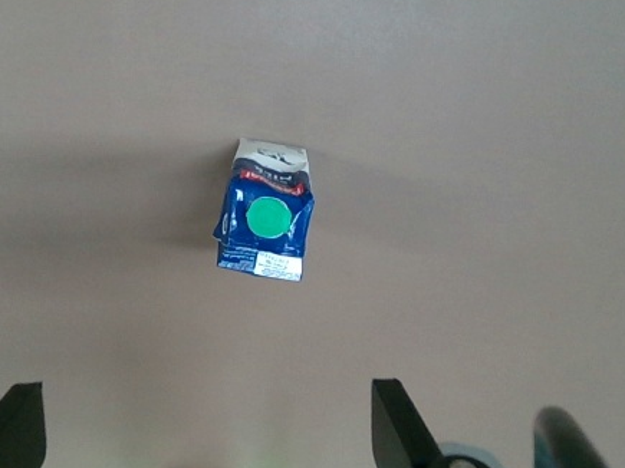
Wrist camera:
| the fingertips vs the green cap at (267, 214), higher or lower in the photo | lower |
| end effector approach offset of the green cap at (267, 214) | 27.5 centimetres |
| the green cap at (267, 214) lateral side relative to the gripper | right |
